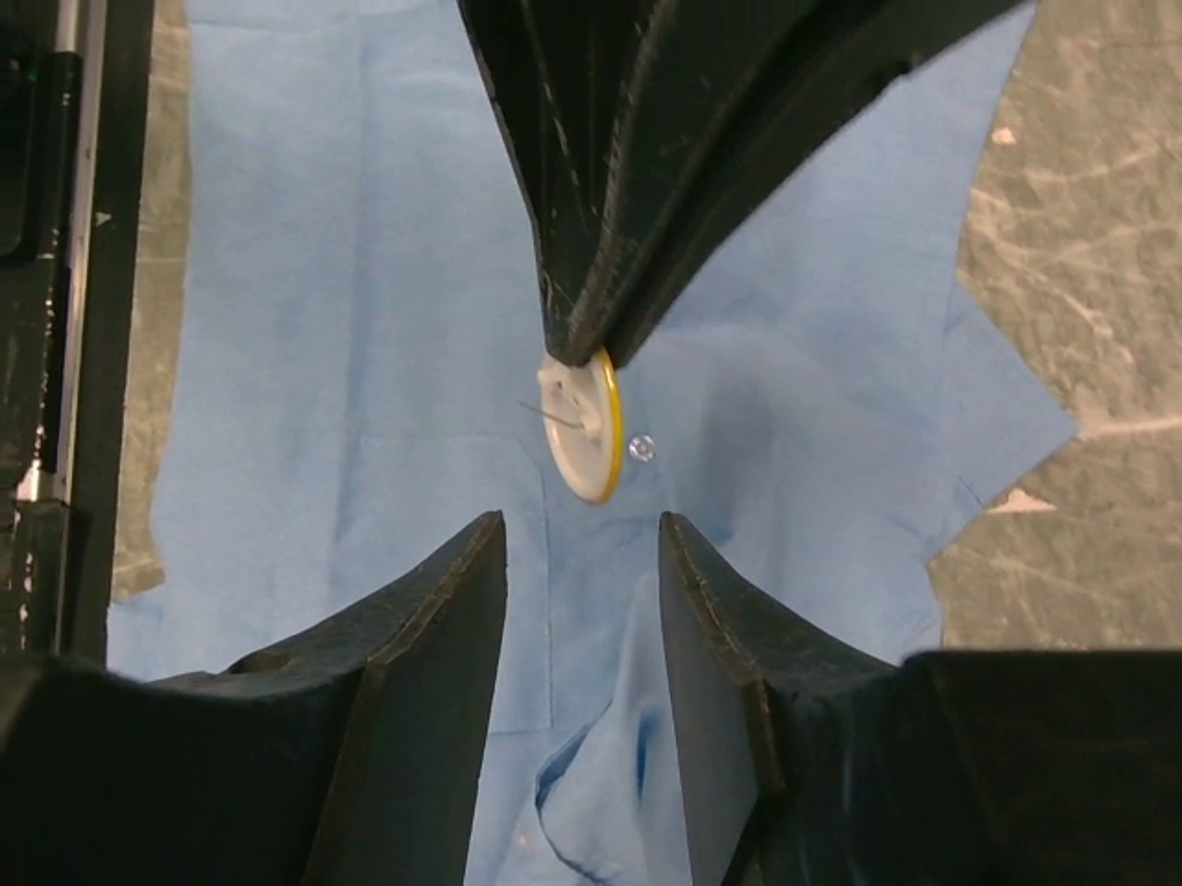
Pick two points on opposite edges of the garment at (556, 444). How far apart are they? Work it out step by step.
True size ≈ 39.5 cm
Opposite edges: (170, 438), (1047, 452)
Size in pixels = √((1047 − 170)² + (452 − 438)²) = 877 px
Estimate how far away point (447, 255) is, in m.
0.35
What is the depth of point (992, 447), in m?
0.32
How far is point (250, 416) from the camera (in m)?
0.33
